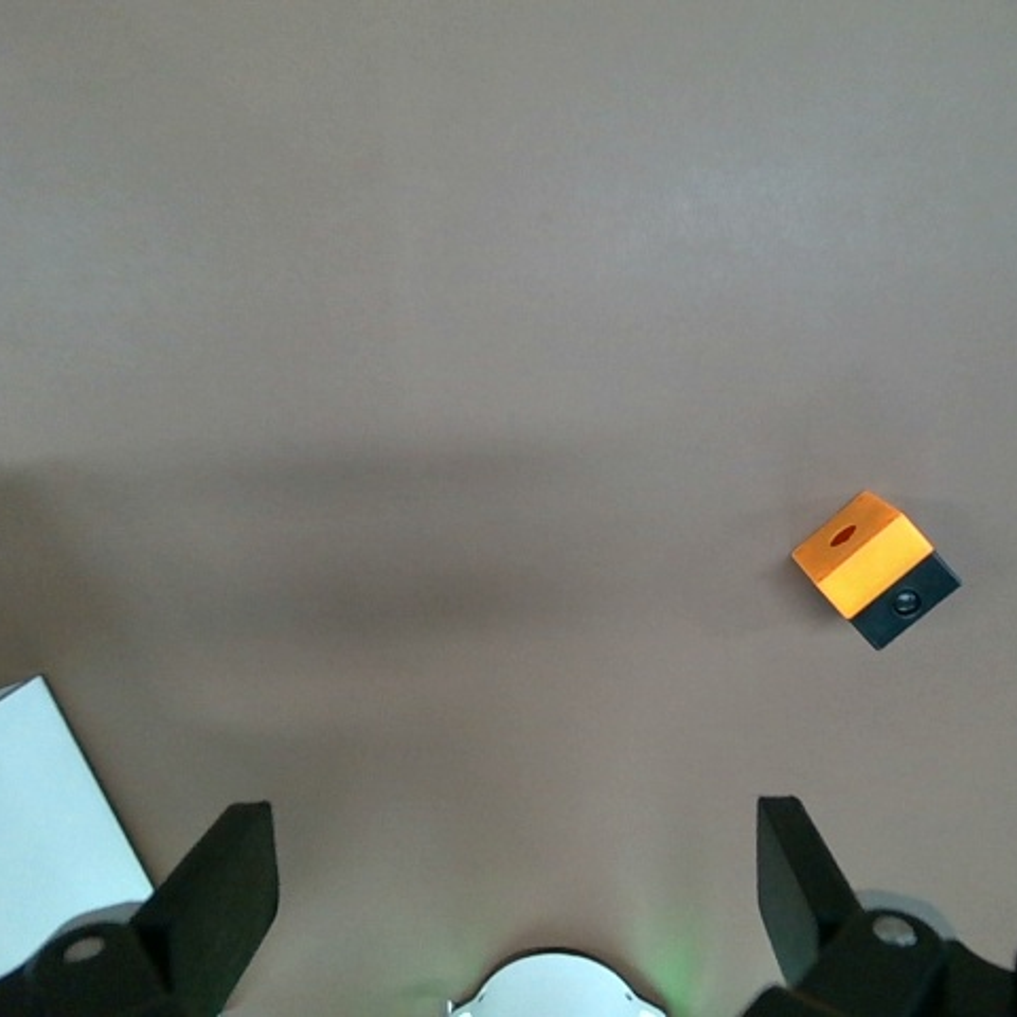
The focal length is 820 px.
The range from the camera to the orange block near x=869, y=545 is 52.8 cm.
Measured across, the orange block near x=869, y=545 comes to 7.0 cm.
